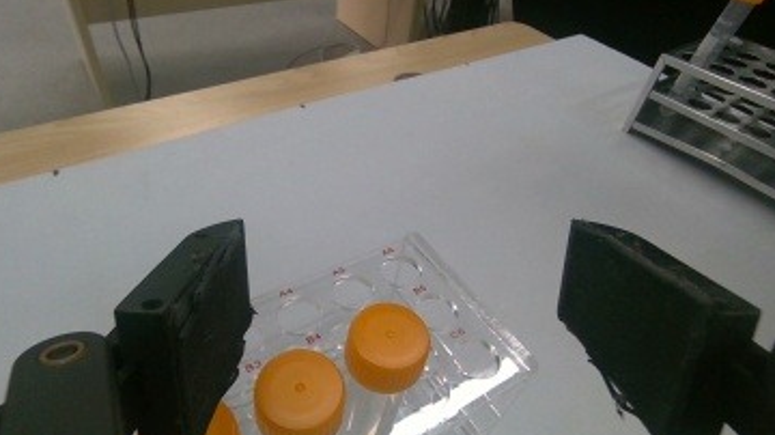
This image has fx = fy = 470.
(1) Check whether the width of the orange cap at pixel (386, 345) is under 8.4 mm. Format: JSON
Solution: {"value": false}
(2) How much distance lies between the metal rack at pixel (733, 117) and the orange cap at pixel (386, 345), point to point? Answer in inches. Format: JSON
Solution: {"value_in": 16.1}
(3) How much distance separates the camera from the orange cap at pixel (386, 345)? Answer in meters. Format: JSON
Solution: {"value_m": 0.115}
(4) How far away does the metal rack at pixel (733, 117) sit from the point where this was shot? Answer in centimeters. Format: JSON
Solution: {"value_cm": 37.0}
